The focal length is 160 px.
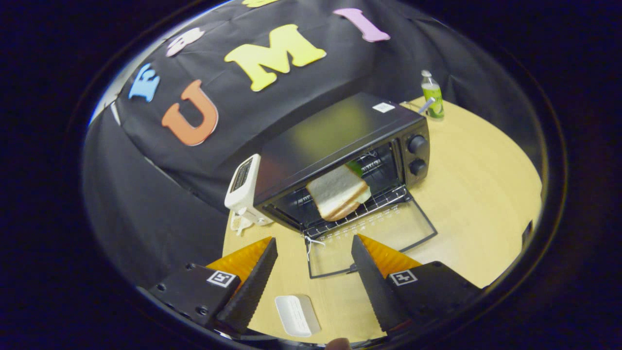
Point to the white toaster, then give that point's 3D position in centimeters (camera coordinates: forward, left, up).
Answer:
[243, 187], at (37.9, 18.4, -1.7)

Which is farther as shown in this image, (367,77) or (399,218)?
(367,77)

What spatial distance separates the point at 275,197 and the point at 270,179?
4.8 centimetres

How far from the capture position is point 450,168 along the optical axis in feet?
0.948

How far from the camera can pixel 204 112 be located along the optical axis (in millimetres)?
506

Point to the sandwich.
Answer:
[339,193]

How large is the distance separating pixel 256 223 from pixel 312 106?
52.5 cm

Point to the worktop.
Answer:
(476, 204)

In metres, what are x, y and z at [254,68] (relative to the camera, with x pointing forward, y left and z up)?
(0.436, 0.237, 0.511)

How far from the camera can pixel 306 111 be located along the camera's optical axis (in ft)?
1.861

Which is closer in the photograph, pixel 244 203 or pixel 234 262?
pixel 234 262

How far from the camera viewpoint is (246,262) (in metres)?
0.094

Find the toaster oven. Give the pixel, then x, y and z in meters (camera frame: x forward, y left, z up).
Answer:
(340, 155), at (0.221, -0.036, 0.042)

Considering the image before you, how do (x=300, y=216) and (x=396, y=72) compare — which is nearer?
(x=300, y=216)

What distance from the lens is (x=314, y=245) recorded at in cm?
35.3

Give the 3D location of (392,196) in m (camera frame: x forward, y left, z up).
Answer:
(0.303, -0.162, -0.035)

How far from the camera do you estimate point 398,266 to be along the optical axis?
0.273 feet

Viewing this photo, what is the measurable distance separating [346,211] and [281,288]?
0.278m

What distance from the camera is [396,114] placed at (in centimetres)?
22.3

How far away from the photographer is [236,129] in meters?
0.581

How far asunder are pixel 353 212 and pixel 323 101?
0.487 m
